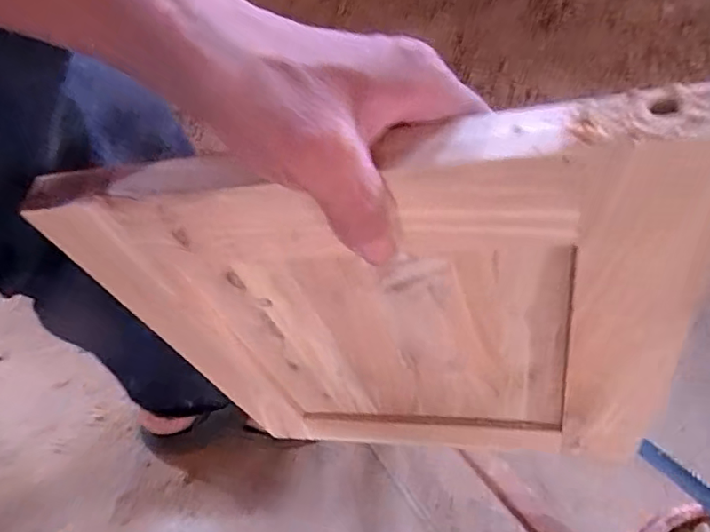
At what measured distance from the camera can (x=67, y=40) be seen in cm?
22.7

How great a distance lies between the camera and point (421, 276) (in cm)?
27.6

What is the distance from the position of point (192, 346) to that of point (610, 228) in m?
0.283

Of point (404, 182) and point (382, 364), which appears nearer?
point (404, 182)

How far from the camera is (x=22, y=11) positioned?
22.6cm

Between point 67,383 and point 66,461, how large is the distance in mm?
102

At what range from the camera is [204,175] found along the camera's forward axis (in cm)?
24.2

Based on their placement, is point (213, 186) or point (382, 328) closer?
point (213, 186)

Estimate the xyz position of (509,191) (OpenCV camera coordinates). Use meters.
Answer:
(0.062, -0.030, 0.209)

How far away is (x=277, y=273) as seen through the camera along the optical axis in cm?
29.4

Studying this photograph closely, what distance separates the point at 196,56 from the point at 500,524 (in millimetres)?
609

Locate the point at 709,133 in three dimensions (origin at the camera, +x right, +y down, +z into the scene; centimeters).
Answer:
(11.8, -4.4, 17.7)

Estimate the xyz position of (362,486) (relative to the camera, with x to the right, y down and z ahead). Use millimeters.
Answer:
(9, 268, 621)

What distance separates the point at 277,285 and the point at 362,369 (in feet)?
0.369

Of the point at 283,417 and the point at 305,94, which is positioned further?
the point at 283,417

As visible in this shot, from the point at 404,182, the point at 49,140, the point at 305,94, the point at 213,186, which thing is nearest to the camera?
the point at 305,94

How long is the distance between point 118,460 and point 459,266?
58.0 centimetres

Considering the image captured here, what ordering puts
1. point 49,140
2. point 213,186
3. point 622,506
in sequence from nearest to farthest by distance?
point 213,186, point 49,140, point 622,506

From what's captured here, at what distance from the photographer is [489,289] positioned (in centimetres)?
27.4

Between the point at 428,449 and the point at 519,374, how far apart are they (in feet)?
1.028

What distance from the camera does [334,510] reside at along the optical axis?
24.20 inches

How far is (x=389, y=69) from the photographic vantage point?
0.640 feet

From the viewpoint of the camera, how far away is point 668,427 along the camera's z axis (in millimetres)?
658
